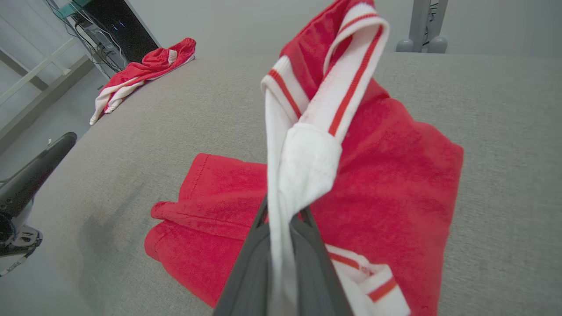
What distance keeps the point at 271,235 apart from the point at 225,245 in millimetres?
141

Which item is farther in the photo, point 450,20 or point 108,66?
point 108,66

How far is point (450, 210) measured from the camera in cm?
16.9

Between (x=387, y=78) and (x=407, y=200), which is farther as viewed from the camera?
(x=387, y=78)

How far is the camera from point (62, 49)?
69.33 inches

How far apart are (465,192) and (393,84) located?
158mm

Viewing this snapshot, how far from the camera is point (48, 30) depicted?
1657 millimetres

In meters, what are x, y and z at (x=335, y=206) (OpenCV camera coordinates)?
(0.045, 0.026, 0.178)

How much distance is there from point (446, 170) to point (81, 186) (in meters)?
0.51

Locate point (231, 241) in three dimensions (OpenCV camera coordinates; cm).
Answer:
(-4.6, 6.1, 20.1)

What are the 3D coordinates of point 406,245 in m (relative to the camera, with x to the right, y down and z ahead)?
(0.090, 0.050, 0.153)

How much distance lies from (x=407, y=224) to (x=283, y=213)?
0.12 meters

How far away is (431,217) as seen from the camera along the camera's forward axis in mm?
163

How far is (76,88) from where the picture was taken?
177.5 centimetres

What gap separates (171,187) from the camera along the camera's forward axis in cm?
27.8

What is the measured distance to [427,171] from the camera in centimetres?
18.4

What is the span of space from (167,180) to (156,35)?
3.008ft

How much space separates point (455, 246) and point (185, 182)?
26.9 cm

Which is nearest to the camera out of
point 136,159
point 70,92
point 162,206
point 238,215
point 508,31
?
point 238,215

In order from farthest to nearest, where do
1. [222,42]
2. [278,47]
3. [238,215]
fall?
1. [222,42]
2. [278,47]
3. [238,215]

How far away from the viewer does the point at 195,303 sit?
8.01 inches

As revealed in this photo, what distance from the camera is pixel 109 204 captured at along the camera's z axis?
30.9cm

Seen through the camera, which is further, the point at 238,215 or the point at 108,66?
the point at 108,66
